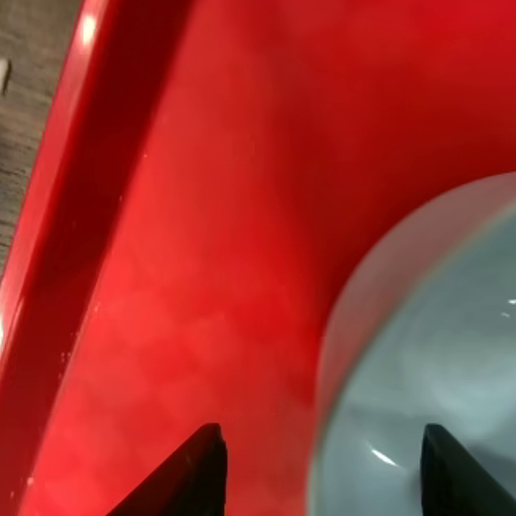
Q: What two moves in the plane normal to the approach direction would put the TCP in line with the red tray at (353, 92), in centimeters? Leave out the unit. Positive means right and up.
A: [0.6, 5.7]
Q: find the forward offset of the red tray at (353, 92) from the fingertips along the approach axis
I need it in centimeters. Leave out the unit.
A: 4.8
